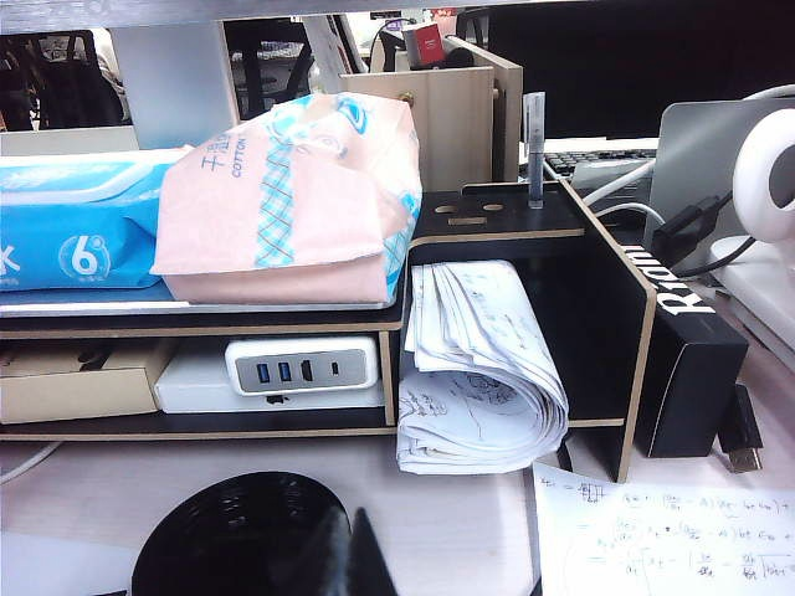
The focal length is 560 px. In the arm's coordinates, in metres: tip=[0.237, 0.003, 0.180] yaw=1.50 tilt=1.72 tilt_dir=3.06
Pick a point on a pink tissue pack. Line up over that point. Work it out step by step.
Pink tissue pack: at (292, 205)
Going straight down, the gripper lands: below the picture
Error right in the picture: about -0.047 m
Error up in the picture: about 0.185 m
Picture right, in the arm's axes = (cos(yaw), sin(yaw)) = (cos(1.50), sin(1.50)) = (0.071, 0.997)
Picture up, in the arm's axes = (-sin(yaw), cos(yaw)) = (-0.997, 0.071)
Move = error right * picture right + error up * picture up = -0.047 * (0.071, 0.997) + 0.185 * (-0.997, 0.071) = (-0.188, -0.034) m
Target = tip + move = (0.237, 0.003) + (-0.188, -0.034) = (0.049, -0.031) m
Length of the move = sqrt((-0.188)^2 + (-0.034)^2) = 0.191 m
Lined up to begin with (within 0.02 m)? 0.191 >= 0.02, so no
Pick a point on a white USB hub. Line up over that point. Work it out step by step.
White USB hub: at (301, 368)
Going straight down, the gripper lands: below the picture
Error right in the picture: about -0.054 m
Error up in the picture: about 0.185 m
Picture right, in the arm's axes = (cos(yaw), sin(yaw)) = (cos(1.50), sin(1.50)) = (0.071, 0.997)
Picture up, in the arm's axes = (-sin(yaw), cos(yaw)) = (-0.997, 0.071)
Move = error right * picture right + error up * picture up = -0.054 * (0.071, 0.997) + 0.185 * (-0.997, 0.071) = (-0.188, -0.041) m
Target = tip + move = (0.237, 0.003) + (-0.188, -0.041) = (0.049, -0.038) m
Length of the move = sqrt((-0.188)^2 + (-0.041)^2) = 0.192 m
Lined up to begin with (within 0.02 m)? 0.192 >= 0.02, so no
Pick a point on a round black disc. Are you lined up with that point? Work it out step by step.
Round black disc: at (237, 535)
Going straight down, the gripper lands: below the picture
Error right in the picture: about -0.091 m
Error up in the picture: about 0.151 m
Picture right, in the arm's axes = (cos(yaw), sin(yaw)) = (cos(1.50), sin(1.50)) = (0.071, 0.997)
Picture up, in the arm's axes = (-sin(yaw), cos(yaw)) = (-0.997, 0.071)
Move = error right * picture right + error up * picture up = -0.091 * (0.071, 0.997) + 0.151 * (-0.997, 0.071) = (-0.157, -0.080) m
Target = tip + move = (0.237, 0.003) + (-0.157, -0.080) = (0.080, -0.077) m
Length of the move = sqrt((-0.157)^2 + (-0.080)^2) = 0.176 m
Lined up (within 0.02 m)? 0.176 >= 0.02, so no
